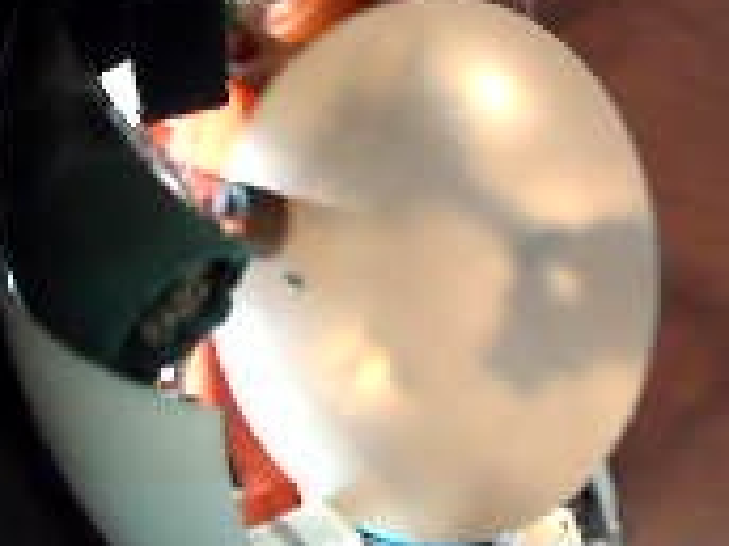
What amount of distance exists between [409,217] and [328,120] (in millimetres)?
259

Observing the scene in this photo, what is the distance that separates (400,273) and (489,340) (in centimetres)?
14.2

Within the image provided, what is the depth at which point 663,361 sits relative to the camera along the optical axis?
714mm

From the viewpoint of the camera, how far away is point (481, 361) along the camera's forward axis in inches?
13.88

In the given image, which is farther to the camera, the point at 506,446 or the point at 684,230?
the point at 684,230

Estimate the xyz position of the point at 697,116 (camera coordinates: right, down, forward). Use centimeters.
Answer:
(105.2, -50.1, 55.4)

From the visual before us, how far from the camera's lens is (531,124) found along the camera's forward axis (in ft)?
0.995

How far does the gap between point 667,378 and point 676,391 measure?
0.056m

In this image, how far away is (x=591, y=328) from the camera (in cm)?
26.6

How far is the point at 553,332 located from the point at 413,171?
0.267m

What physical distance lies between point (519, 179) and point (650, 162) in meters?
0.859

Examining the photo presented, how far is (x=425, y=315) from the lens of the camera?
401 mm

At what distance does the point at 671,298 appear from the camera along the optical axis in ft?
2.251

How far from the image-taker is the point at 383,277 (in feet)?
1.464

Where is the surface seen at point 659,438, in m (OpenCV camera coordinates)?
(0.835, 0.646, 0.726)

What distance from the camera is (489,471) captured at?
0.352 meters

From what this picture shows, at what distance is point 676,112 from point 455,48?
37.39 inches

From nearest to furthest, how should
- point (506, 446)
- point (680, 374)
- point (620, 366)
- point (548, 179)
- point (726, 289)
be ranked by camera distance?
point (620, 366) < point (548, 179) < point (506, 446) < point (726, 289) < point (680, 374)

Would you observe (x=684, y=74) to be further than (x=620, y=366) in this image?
Yes

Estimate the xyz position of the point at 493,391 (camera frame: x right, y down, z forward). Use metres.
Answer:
(0.128, 0.138, 0.343)

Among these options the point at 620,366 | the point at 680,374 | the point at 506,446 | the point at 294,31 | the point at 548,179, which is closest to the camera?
the point at 620,366

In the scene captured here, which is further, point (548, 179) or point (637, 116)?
point (637, 116)

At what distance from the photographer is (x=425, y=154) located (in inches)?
15.95
